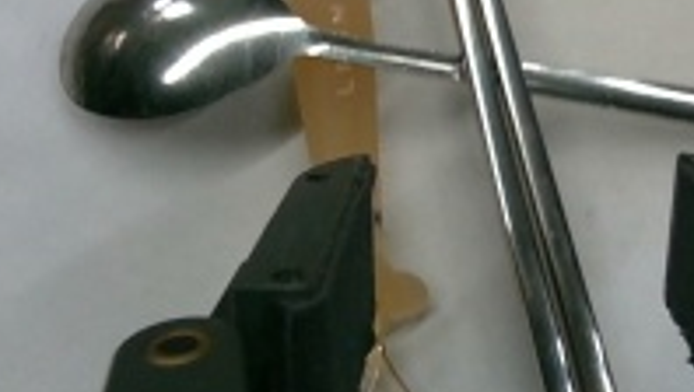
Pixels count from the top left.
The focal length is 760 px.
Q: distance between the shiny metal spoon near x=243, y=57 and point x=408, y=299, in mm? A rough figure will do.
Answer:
57
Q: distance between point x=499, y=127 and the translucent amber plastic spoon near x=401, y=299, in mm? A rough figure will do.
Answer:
38
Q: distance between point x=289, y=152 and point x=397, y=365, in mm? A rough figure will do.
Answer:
50
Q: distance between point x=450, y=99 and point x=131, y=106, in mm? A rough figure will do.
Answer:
65
